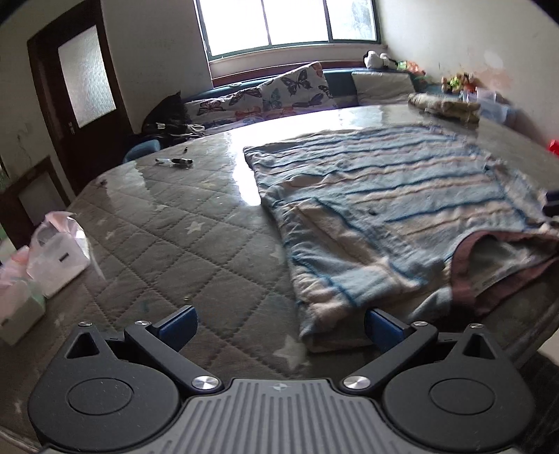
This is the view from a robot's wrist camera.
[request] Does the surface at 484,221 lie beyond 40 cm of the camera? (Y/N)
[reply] N
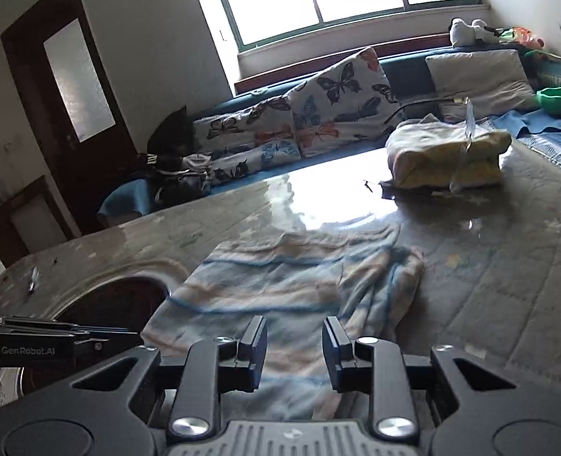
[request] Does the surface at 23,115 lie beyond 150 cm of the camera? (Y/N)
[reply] Y
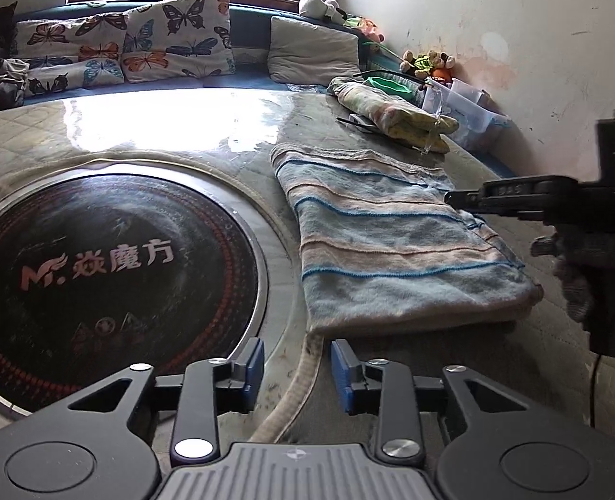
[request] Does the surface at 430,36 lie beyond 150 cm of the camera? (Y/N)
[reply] Y
